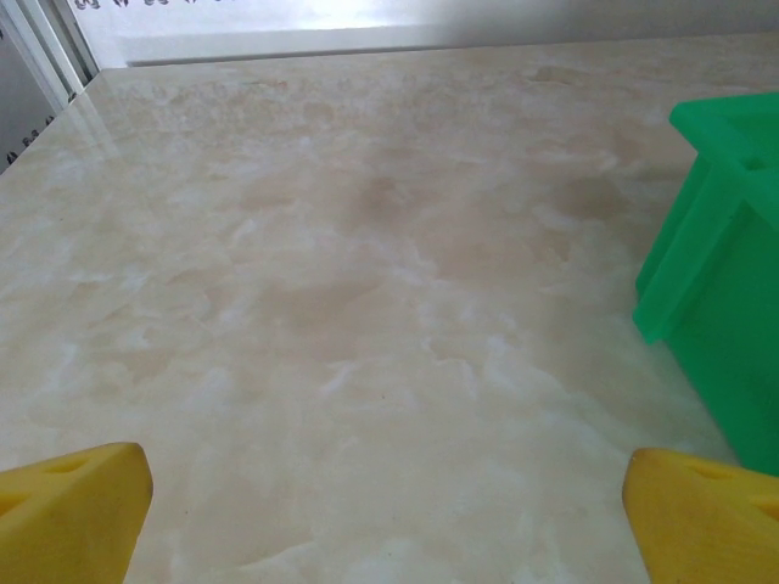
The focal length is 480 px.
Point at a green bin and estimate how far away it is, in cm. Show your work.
Pixel: (707, 285)
Edges: (706, 100), (706, 404)
Size in the image = 404 − 100 = 304 px
Actual size ≈ 10.1 cm
Depth = focal length × actual size ÷ size in the image = 480 × 10.1 ÷ 304 = 15.9 cm
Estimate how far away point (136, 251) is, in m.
0.24
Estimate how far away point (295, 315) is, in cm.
20.7
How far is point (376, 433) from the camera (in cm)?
16.8
